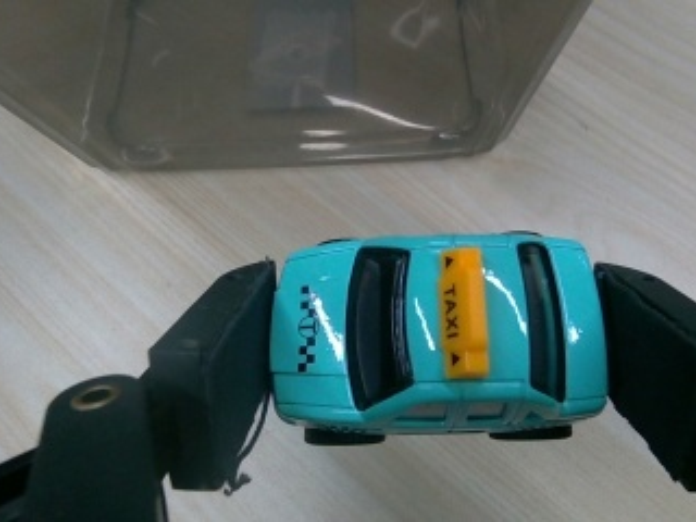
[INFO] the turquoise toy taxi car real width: 3.4 centimetres
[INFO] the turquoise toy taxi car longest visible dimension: 5.7 centimetres
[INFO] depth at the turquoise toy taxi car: 7.6 centimetres
